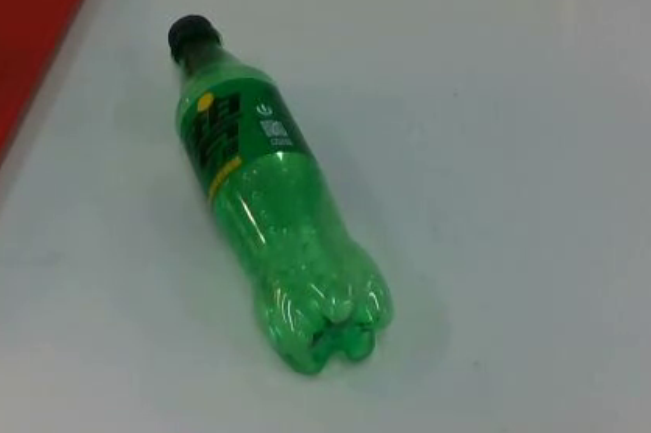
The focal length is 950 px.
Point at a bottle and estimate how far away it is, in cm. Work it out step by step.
Position in the image: (321, 293)
Edge pixels: (217, 220), (317, 163)
Span in the image = √((317 − 217)² + (220 − 163)²) = 115 px
Actual span ≈ 5.8 cm
Depth = focal length × actual span / span in the image = 950 × 5.8 / 115 = 47.9 cm
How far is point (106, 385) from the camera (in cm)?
45.2
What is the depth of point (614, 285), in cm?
48.9
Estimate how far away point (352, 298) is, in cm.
43.6
